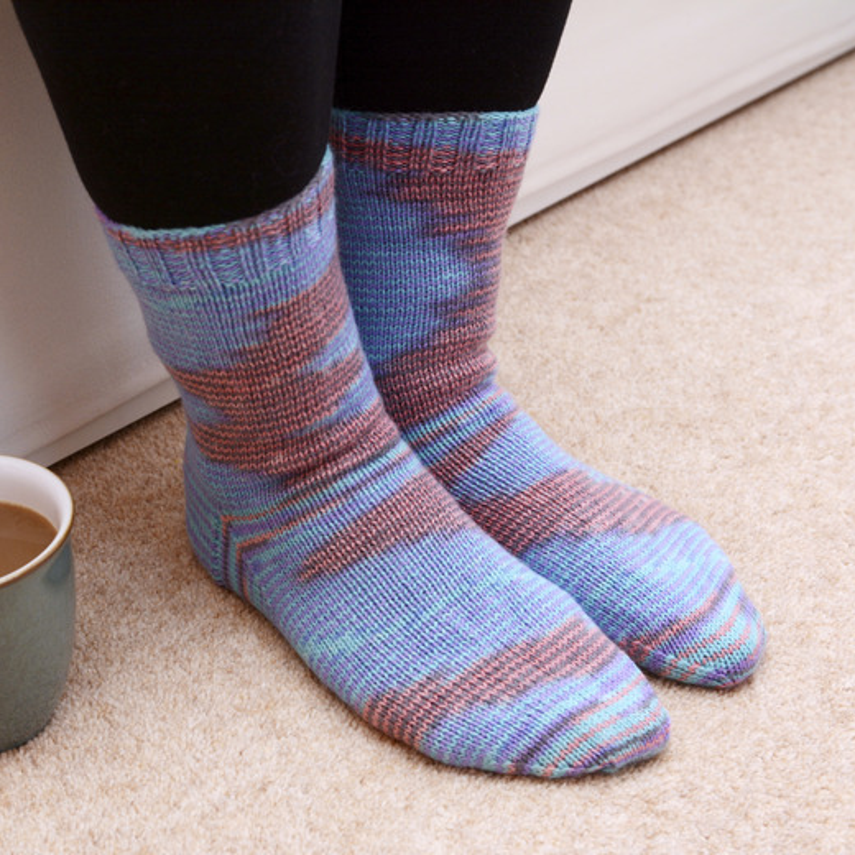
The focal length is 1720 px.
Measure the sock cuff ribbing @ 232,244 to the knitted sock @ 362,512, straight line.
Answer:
143 millimetres.
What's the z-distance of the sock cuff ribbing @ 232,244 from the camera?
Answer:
607 millimetres.
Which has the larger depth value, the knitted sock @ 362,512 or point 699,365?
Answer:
Point 699,365.
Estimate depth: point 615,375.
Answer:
887 millimetres.
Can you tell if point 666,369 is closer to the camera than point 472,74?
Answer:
No.
